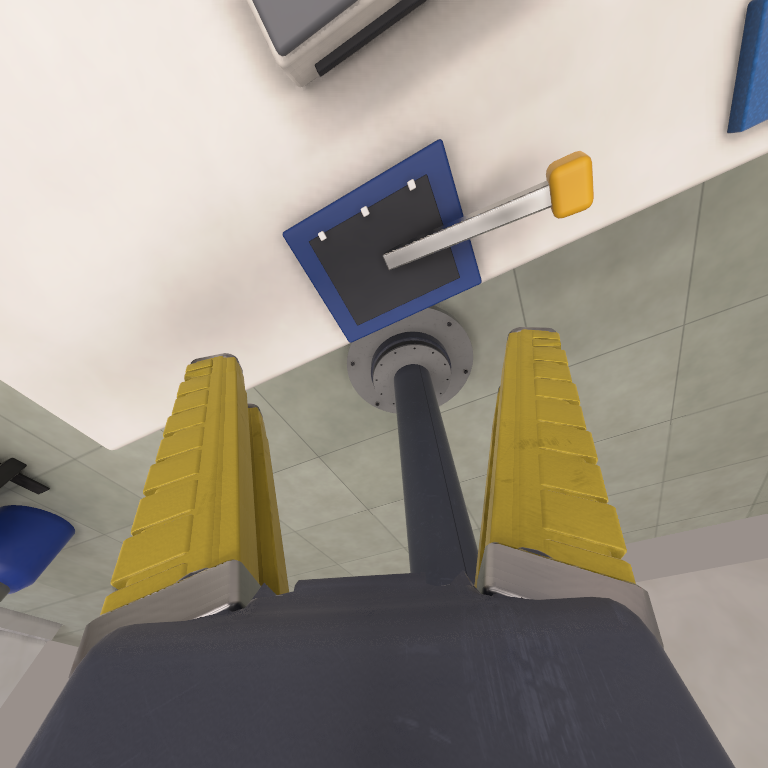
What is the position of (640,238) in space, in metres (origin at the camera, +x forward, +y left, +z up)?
(1.020, -0.896, 0.508)

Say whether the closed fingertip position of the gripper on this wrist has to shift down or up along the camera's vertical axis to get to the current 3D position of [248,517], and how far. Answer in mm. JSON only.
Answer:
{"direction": "down", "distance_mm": 37}

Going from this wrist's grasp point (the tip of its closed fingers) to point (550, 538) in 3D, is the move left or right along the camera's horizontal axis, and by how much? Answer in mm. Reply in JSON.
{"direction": "right", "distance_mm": 37}

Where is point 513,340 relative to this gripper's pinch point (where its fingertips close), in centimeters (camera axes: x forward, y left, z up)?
(-2.4, -5.9, 1.5)

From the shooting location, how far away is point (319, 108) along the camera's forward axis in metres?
0.24

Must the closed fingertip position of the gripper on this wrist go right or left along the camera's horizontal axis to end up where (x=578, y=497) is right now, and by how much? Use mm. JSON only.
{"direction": "right", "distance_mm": 46}

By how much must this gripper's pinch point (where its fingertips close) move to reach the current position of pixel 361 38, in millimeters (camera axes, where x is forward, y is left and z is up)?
(49, 10, 228)

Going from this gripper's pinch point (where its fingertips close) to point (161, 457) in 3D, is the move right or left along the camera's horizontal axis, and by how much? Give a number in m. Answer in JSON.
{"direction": "left", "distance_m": 0.058}

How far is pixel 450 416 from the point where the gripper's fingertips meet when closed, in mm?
1396

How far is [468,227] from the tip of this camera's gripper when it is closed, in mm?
173

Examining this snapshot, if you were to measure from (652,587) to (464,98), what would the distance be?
4.08 metres

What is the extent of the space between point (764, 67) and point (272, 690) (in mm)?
448

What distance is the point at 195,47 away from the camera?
216mm

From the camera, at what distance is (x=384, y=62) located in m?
0.22

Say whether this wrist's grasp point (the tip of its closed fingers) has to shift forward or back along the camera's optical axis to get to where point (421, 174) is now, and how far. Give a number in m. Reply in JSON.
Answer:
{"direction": "forward", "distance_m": 0.102}

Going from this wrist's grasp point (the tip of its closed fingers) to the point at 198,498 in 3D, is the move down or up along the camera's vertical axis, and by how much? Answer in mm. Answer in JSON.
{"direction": "down", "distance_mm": 31}

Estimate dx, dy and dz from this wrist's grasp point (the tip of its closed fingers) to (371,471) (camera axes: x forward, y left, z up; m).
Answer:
(1.585, 0.069, -0.521)

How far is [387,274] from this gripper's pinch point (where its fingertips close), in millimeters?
183

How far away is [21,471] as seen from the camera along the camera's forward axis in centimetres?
165.9

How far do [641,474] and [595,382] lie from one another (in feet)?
3.03
